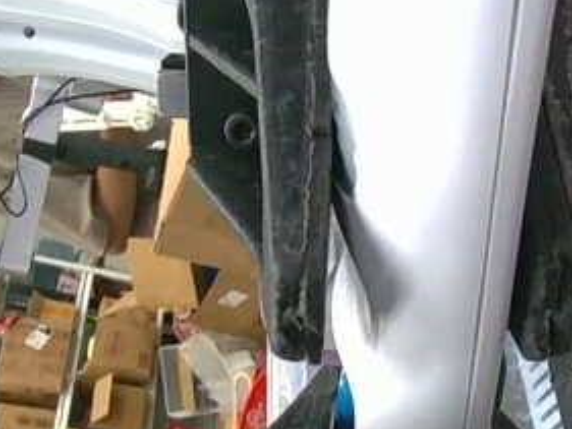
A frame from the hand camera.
Estimate how far from the lens the spot at pixel (190,11) is. In mm, please. No need to be exact.
Answer:
The depth of the spot at pixel (190,11) is 149 mm.
distance camera the spot at pixel (206,238)
In mm, please. No need to be exact.
Answer:
The camera sees the spot at pixel (206,238) at a depth of 1023 mm.
distance from camera to the spot at pixel (180,385) (mm)? No need to be exact.
Answer:
From the look of it, the spot at pixel (180,385) is 3679 mm from the camera.
distance camera the spot at pixel (361,348)
In mm, please. No need to be exact.
Answer:
The distance from the camera to the spot at pixel (361,348) comes out to 101 mm.
From the camera, how far is the spot at pixel (123,29) (mm)? No need to be exact.
Answer:
The estimated depth of the spot at pixel (123,29) from the camera is 351 mm.
